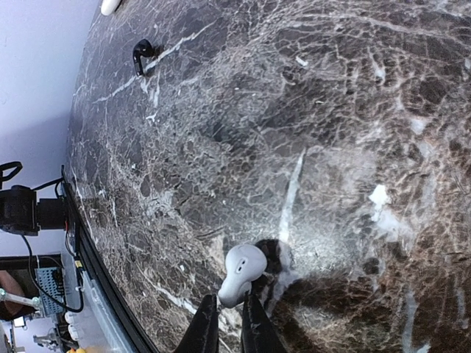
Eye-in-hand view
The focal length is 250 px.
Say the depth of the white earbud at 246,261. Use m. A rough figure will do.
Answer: It's roughly 0.09 m from the lens.
